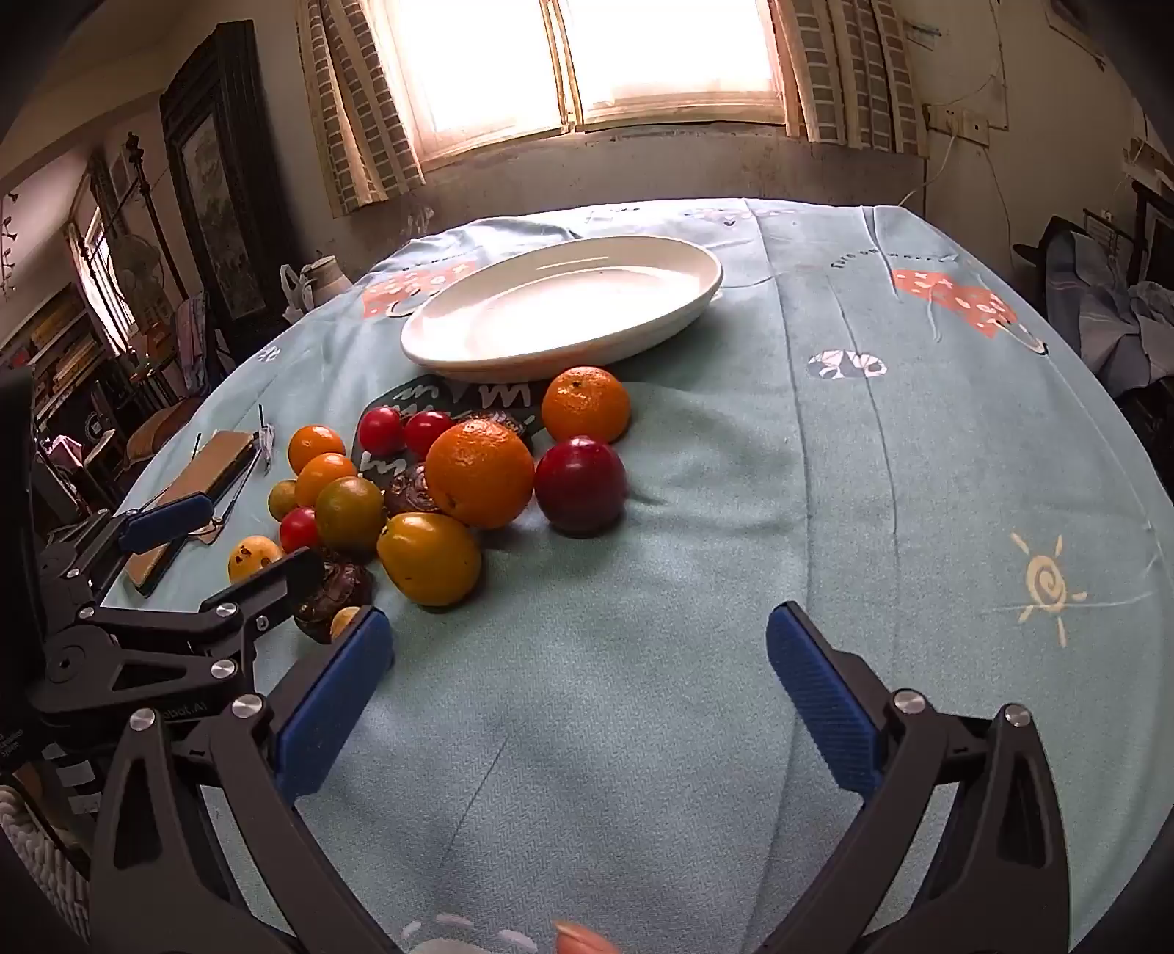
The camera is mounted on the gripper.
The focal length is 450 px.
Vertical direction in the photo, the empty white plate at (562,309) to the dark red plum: down.
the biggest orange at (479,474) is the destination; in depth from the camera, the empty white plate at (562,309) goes closer
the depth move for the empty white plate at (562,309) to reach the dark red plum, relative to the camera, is closer
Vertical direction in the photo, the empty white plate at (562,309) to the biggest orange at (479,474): down.
